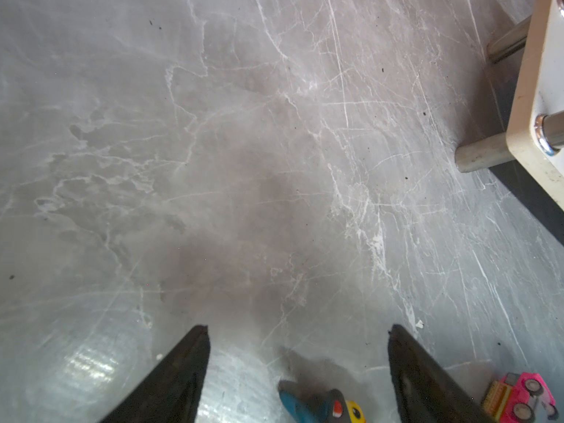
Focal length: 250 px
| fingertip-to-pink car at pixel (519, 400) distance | 225 millimeters |
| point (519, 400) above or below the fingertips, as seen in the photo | below |
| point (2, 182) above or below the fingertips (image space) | above |
